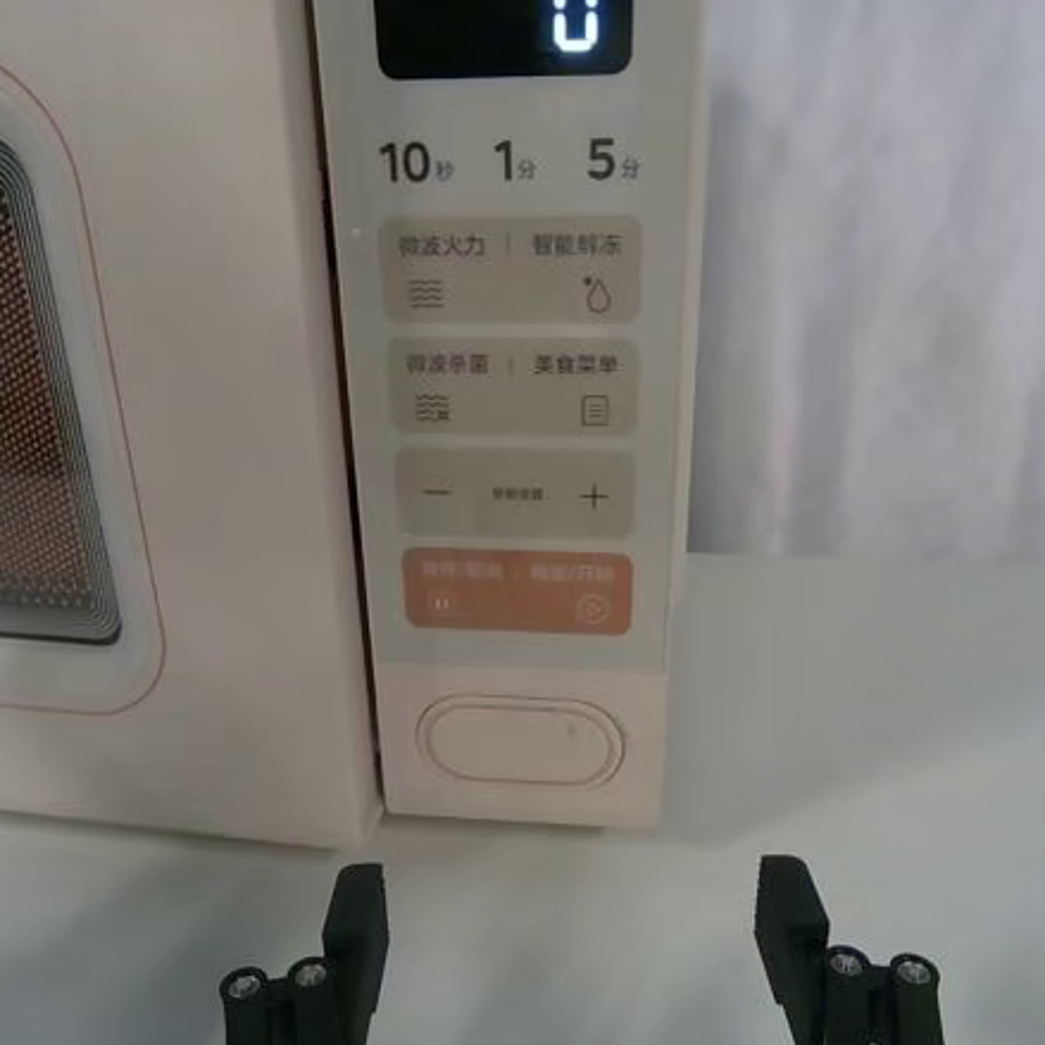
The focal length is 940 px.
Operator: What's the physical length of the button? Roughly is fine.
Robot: It's about 0.06 meters long.
